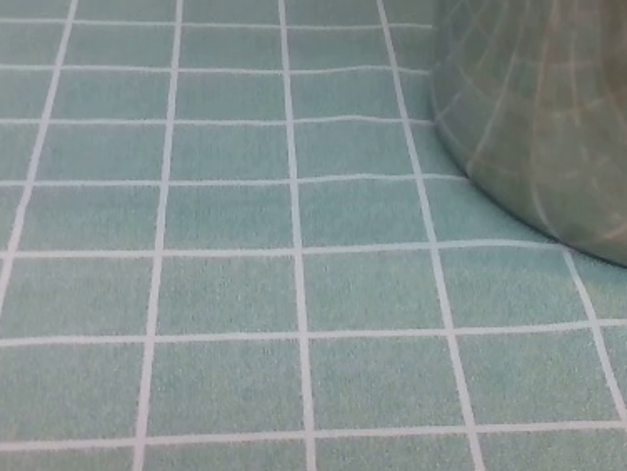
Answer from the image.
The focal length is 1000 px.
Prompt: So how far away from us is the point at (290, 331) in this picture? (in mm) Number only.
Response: 338

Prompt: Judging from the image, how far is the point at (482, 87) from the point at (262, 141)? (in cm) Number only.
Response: 10.0

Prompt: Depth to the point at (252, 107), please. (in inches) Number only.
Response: 17.4

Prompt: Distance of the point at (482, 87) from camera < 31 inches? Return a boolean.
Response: true

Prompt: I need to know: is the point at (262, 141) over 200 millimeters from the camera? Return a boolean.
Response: true

